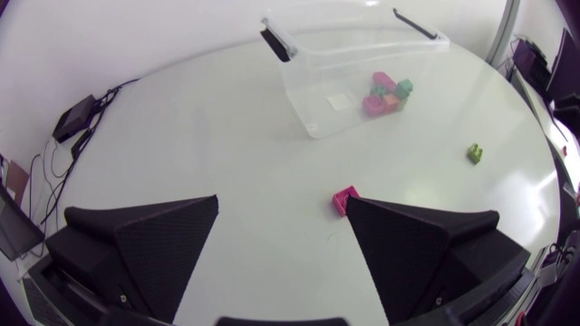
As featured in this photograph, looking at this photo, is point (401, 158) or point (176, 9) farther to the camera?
point (176, 9)

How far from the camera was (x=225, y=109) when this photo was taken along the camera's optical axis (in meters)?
0.409

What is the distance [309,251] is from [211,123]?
0.293m

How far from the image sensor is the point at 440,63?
0.470 meters

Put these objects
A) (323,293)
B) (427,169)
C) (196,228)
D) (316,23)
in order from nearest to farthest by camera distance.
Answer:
1. (196,228)
2. (323,293)
3. (427,169)
4. (316,23)

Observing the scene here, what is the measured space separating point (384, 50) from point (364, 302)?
0.316 metres

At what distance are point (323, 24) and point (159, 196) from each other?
0.431m

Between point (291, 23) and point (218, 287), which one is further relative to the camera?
point (291, 23)

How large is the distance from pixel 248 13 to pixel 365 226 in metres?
0.608

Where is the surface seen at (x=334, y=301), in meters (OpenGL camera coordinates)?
(0.069, -0.197, -0.204)

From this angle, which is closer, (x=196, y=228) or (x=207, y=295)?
(x=196, y=228)

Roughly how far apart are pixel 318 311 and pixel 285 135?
284 millimetres

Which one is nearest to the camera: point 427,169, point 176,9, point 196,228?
point 196,228

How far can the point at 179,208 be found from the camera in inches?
2.93

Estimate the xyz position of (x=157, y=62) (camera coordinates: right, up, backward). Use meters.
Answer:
(-0.402, 0.274, -0.536)

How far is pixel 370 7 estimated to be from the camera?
1.049 ft

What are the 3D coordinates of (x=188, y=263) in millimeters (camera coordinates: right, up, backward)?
(-42, -53, -77)

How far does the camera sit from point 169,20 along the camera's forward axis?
17.43 inches

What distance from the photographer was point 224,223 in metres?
0.278

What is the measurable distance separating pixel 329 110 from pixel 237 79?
0.883ft

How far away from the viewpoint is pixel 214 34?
1.727ft

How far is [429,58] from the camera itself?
248 mm

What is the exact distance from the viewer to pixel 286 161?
0.328 m
